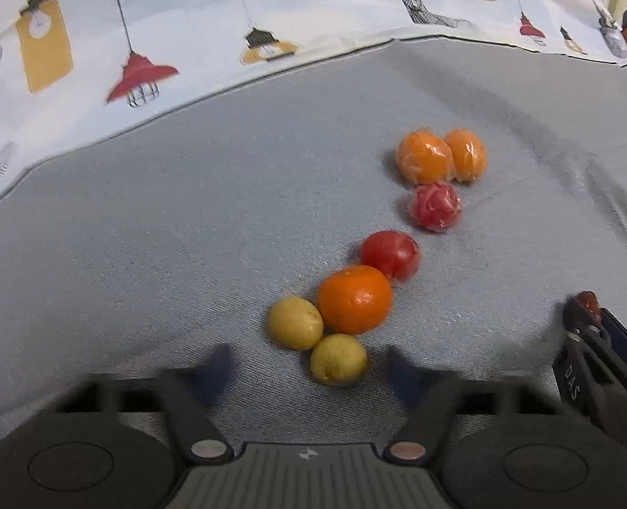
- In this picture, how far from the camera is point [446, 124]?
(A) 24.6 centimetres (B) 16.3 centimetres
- A
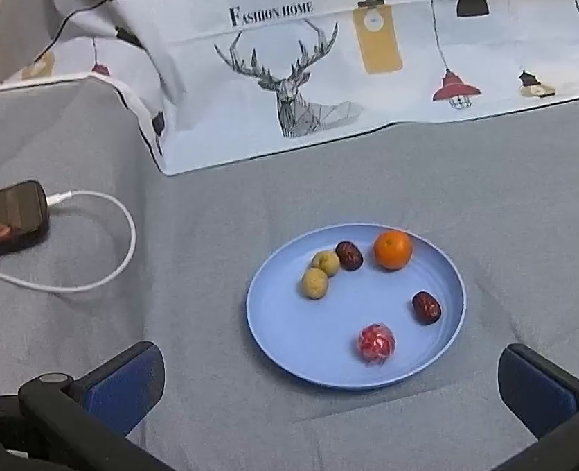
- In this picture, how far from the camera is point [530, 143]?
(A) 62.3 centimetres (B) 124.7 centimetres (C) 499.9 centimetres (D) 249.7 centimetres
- A
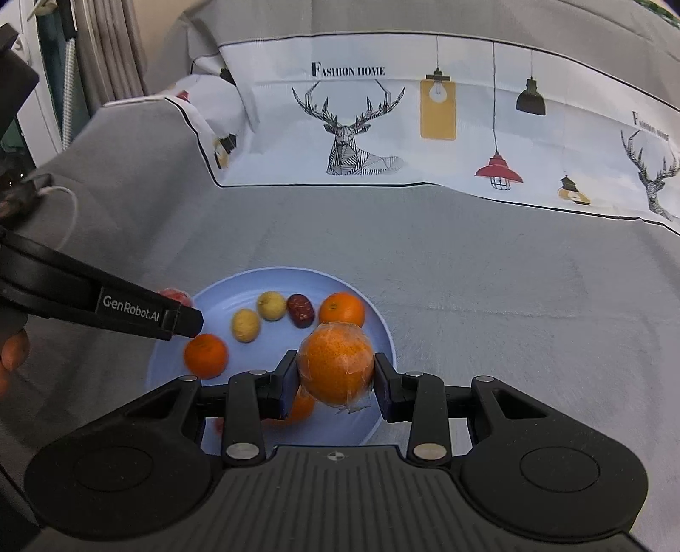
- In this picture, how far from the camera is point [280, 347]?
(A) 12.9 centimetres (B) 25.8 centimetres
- B
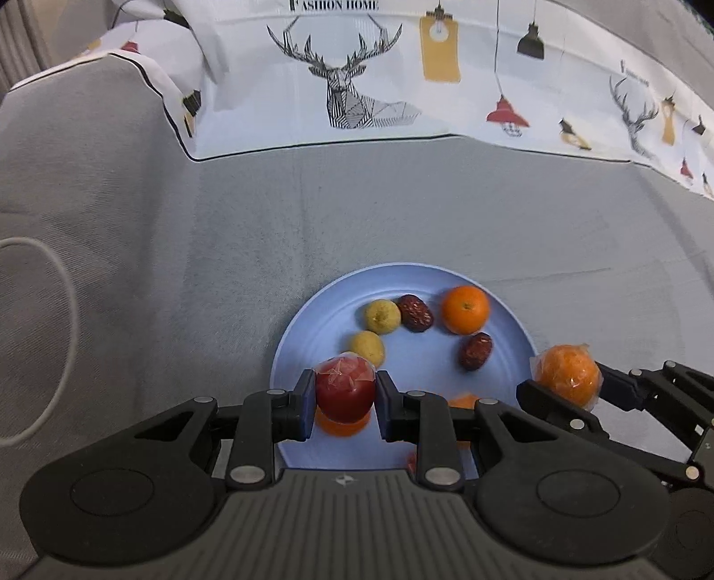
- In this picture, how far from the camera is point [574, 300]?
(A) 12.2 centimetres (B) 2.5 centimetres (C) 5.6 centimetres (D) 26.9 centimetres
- D
